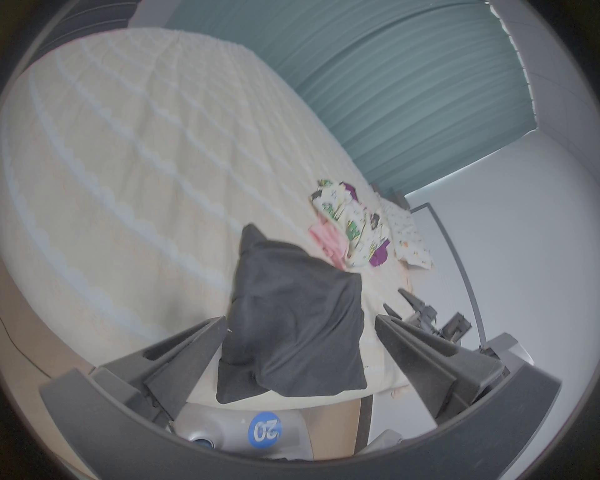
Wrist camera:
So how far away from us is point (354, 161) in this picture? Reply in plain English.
Estimated at 1.549 meters.

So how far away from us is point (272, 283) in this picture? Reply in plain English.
Estimated at 0.189 meters.

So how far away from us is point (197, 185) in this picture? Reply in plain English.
Estimated at 0.181 meters.

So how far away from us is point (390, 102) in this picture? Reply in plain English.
Estimated at 1.037 meters.

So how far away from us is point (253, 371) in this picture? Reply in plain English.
Estimated at 0.131 meters.

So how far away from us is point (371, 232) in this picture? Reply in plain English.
Estimated at 0.395 meters.

